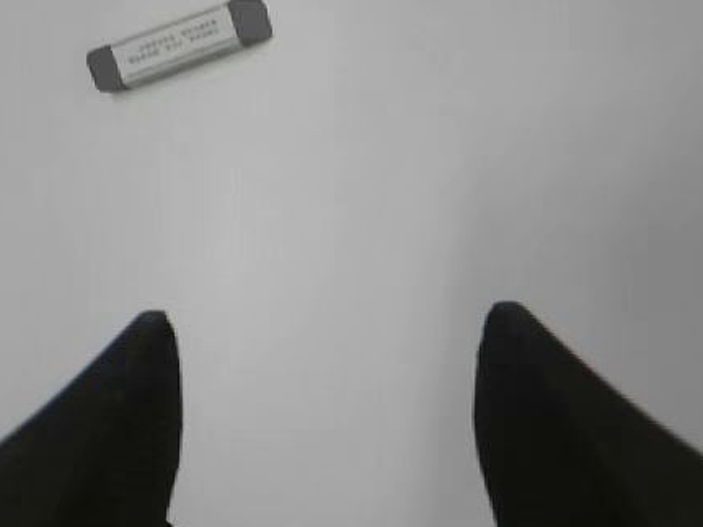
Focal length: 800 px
**Question:** How far should the jaws open to grab the eraser at (144, 57)?
**Answer:** 0.015 metres

**Question:** How long is the eraser at (144, 57) in actual size?
**Answer:** 0.063 metres

**Question:** what is distance of the eraser at (144, 57) to the camera
**Answer:** 0.273 metres

